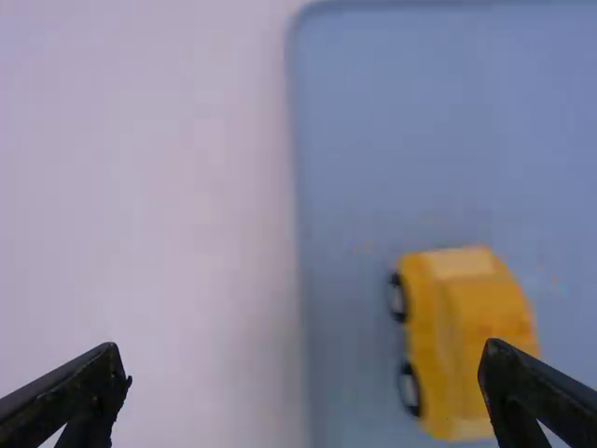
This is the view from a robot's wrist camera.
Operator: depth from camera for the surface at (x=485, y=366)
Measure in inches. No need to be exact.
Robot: 4
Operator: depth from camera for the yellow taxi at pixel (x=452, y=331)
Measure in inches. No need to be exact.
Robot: 7
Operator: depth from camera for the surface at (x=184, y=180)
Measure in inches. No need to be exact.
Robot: 9
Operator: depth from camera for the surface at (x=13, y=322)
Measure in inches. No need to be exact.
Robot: 8
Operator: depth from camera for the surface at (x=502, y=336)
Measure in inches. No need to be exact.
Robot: 6
